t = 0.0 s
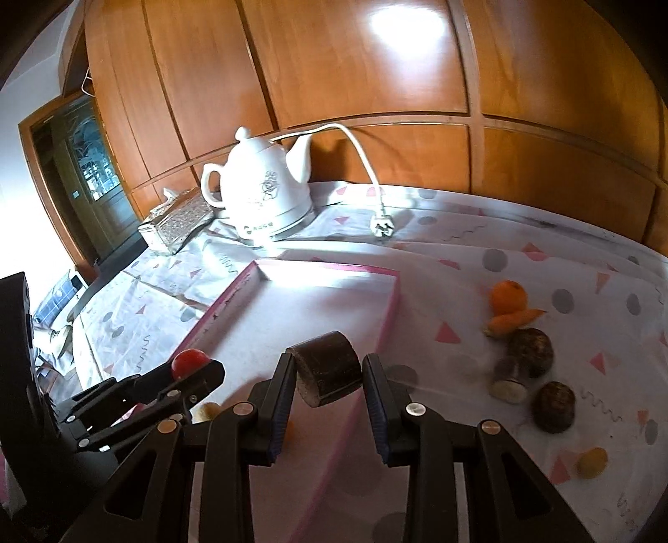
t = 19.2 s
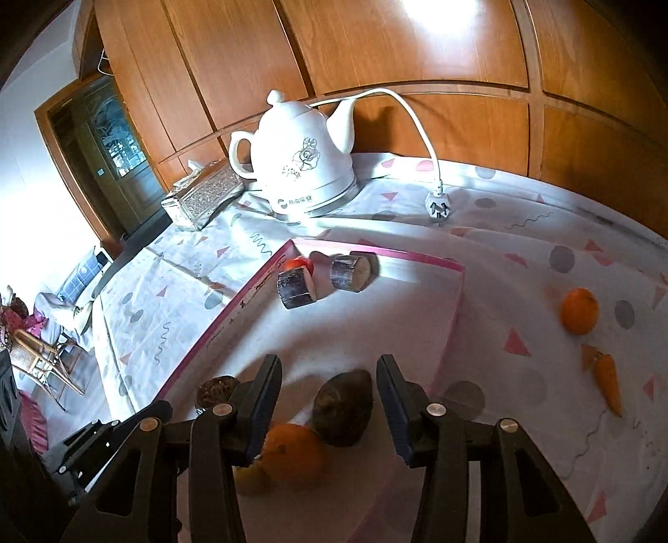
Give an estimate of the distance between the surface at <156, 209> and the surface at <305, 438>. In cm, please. 412cm
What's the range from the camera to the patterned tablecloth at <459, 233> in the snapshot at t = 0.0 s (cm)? 31cm
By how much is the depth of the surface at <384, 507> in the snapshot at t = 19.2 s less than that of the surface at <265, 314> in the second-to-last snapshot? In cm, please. 17cm
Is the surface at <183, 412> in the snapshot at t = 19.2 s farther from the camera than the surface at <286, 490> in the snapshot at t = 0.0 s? yep
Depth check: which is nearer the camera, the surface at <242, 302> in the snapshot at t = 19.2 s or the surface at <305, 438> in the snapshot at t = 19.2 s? the surface at <305, 438> in the snapshot at t = 19.2 s
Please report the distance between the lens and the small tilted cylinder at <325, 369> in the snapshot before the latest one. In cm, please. 11cm
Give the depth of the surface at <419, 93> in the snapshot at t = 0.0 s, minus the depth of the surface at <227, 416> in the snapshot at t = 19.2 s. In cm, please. 21cm
